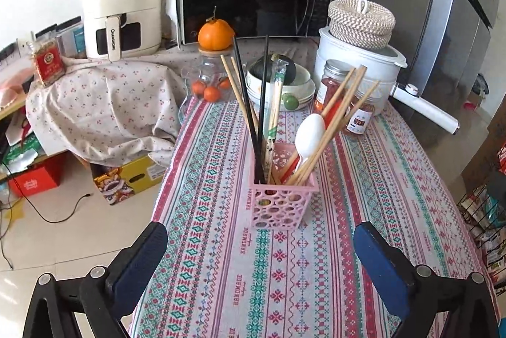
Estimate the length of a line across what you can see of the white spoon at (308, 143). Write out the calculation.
Real span ~ 2.9 cm
Edges: (295, 137), (318, 147)
Span in the image = sqrt((318 - 295)**2 + (147 - 137)**2) = 25 px
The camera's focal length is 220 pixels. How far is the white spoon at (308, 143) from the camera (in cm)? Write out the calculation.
Distance = focal length * real span / span in the image = 220 * 2.9 / 25 = 25.5 cm
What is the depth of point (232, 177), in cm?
36.8
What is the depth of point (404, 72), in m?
0.578
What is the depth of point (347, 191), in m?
0.367
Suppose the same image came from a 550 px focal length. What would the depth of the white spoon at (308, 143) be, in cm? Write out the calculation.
Distance = focal length * real span / span in the image = 550 * 2.9 / 25 = 63.8 cm
